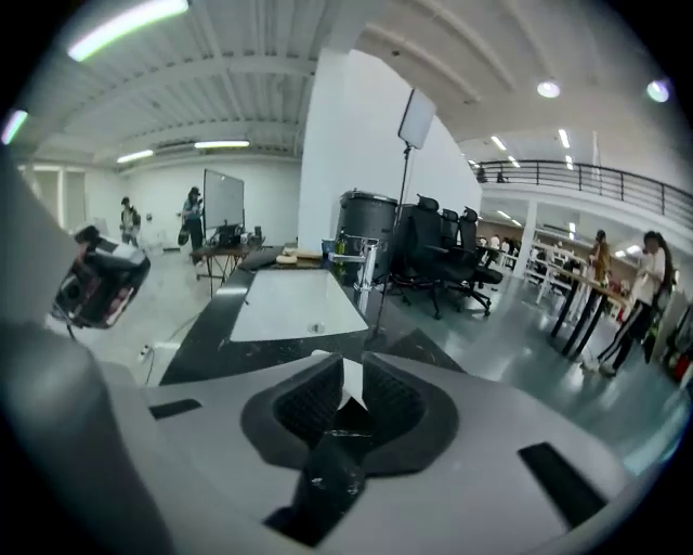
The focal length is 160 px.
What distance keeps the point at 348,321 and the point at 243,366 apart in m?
0.250

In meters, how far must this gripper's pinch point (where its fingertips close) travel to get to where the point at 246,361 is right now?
0.220

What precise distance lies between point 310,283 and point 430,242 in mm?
1518

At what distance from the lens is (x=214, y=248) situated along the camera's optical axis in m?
1.320

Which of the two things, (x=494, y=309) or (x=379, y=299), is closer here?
(x=379, y=299)

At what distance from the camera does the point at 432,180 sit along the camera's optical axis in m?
2.204

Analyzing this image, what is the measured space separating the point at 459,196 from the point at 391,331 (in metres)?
3.437

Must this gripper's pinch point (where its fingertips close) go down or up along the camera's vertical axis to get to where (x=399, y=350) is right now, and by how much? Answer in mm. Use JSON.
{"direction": "down", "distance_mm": 103}

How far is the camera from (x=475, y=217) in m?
1.680

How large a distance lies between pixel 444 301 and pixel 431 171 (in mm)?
1979

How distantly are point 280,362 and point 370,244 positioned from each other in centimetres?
41.0

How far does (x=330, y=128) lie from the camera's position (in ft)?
3.679

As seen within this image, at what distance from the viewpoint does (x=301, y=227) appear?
1435mm

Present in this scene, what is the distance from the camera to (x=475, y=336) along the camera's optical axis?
1195mm

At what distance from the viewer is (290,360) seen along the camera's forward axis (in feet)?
0.813

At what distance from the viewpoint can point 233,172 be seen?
3.246m

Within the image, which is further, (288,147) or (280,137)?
(288,147)

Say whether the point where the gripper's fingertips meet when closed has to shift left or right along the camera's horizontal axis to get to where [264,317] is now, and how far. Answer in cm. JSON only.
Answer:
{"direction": "left", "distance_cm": 18.8}

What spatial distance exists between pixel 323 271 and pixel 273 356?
0.493m

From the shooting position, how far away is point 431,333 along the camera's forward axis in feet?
4.061

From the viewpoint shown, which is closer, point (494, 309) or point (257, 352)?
point (257, 352)

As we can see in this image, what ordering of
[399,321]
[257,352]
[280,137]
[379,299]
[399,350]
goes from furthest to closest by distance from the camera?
[280,137] → [379,299] → [399,321] → [399,350] → [257,352]

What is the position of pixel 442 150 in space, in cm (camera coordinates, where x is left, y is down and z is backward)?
(-162.9, -210.8, -218.5)

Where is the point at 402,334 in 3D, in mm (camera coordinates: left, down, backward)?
(-126, 143, -354)

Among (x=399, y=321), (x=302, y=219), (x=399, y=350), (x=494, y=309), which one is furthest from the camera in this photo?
(x=494, y=309)

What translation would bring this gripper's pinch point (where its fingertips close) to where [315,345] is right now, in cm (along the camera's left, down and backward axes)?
(5.4, 8.6, -18.7)

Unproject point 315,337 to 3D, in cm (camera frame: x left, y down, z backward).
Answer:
(6.4, 13.1, -31.2)
